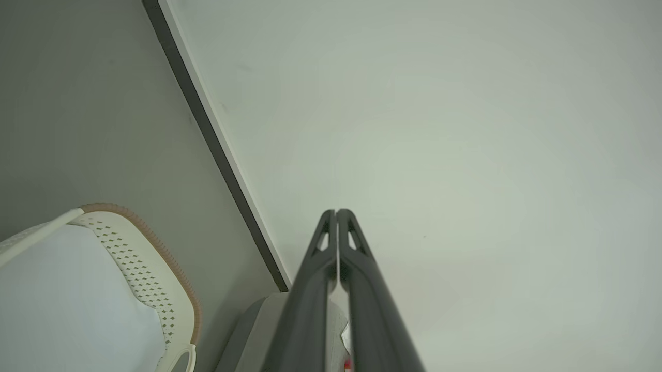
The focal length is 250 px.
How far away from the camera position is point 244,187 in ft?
2.66

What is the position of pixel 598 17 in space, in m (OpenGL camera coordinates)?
(0.567, 0.383, -0.497)

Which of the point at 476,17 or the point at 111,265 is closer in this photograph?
the point at 111,265

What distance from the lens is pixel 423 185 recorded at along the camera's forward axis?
74.8 cm

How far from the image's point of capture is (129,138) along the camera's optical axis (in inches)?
20.34

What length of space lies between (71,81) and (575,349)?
6.140 ft

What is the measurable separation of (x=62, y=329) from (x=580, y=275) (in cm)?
133.5

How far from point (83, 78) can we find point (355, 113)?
22.31 inches

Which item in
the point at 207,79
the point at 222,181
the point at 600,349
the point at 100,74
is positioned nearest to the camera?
the point at 100,74

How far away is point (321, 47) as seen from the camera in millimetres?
595

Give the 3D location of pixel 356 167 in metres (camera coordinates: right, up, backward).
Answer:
(0.069, 0.087, -0.743)

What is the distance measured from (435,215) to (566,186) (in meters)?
0.36

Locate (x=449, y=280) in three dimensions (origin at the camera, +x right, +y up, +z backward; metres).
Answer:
(0.434, -0.314, -0.929)

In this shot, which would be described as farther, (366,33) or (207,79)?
(207,79)

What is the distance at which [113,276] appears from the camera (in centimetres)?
39.3

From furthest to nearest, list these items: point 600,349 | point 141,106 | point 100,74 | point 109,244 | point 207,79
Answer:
point 600,349, point 207,79, point 141,106, point 100,74, point 109,244

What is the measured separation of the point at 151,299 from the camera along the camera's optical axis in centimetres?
44.1

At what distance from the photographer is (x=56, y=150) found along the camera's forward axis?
38.6 cm

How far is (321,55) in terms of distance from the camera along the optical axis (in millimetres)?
604

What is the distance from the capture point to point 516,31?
1.748ft

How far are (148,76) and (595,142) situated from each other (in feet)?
3.70

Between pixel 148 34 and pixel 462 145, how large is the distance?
841 millimetres

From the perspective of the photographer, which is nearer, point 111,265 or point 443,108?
point 111,265
